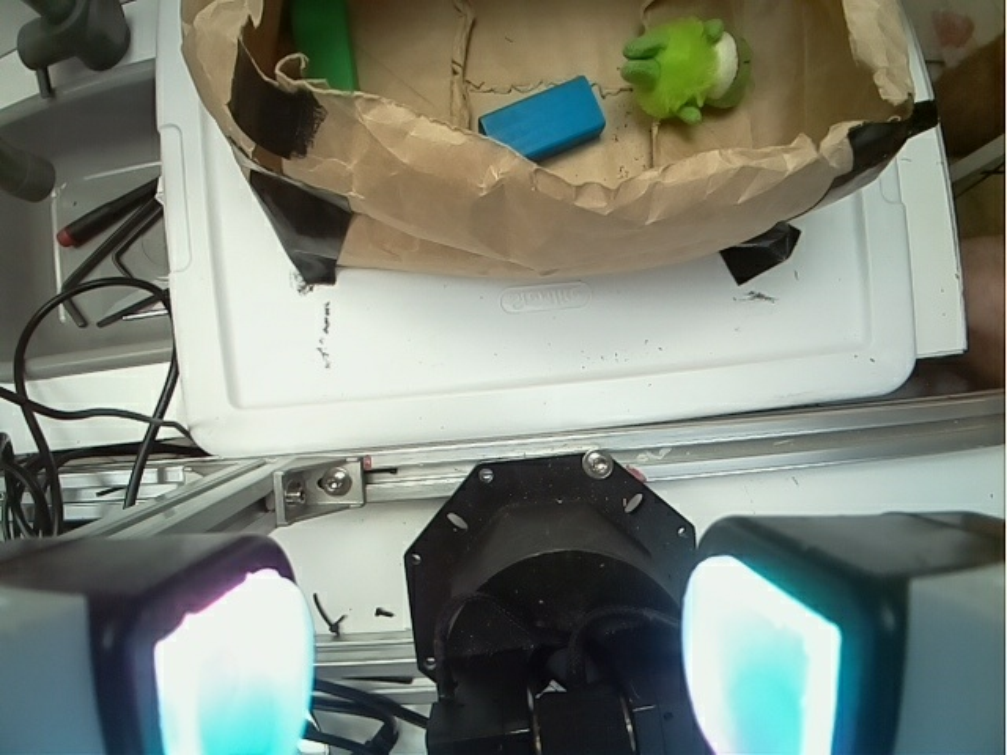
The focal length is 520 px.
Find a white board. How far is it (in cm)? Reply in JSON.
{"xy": [551, 348], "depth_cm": 28.3}
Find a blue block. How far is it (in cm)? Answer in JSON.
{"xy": [543, 118], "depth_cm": 27.4}
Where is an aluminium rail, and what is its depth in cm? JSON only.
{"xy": [708, 456], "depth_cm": 27.6}
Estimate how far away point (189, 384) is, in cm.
29.0
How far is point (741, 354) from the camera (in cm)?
27.8
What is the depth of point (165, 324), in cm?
30.1
